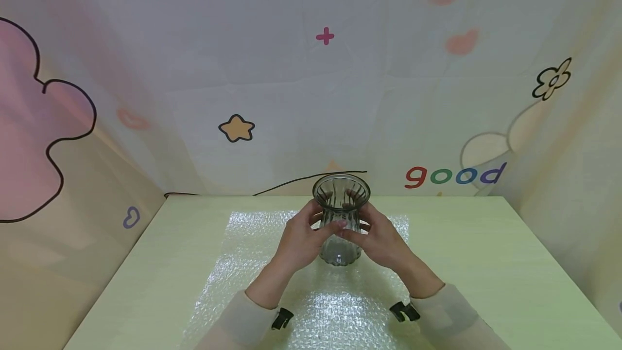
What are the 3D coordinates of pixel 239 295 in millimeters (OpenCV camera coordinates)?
(-101, 198, 371)

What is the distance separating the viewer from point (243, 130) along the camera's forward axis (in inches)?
24.77

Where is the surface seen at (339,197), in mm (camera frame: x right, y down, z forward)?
(62, 47, 477)

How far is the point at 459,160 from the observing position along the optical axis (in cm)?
65.9

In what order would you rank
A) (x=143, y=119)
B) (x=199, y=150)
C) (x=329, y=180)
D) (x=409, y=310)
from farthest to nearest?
(x=199, y=150) > (x=143, y=119) > (x=329, y=180) > (x=409, y=310)

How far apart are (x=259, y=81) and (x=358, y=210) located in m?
0.377

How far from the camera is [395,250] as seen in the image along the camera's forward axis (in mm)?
388

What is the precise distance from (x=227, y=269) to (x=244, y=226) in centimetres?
12.9

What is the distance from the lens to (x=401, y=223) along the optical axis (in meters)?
0.631

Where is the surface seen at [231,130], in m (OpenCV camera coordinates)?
(-0.191, -0.126, 0.624)

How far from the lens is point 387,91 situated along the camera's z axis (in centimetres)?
55.7

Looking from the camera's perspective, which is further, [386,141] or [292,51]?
[386,141]

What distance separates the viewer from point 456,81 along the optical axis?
528 mm

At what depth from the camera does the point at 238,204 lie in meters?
0.775

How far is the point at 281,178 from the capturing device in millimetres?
734

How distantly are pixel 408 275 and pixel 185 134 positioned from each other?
0.593 metres

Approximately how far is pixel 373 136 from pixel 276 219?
0.353 m

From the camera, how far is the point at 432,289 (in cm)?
35.6

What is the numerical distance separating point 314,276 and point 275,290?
0.201m

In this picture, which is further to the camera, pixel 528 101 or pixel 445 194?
pixel 445 194

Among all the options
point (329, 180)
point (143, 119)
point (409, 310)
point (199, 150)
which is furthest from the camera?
point (199, 150)

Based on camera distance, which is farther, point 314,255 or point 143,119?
point 143,119

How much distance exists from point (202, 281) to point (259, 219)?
0.678 ft
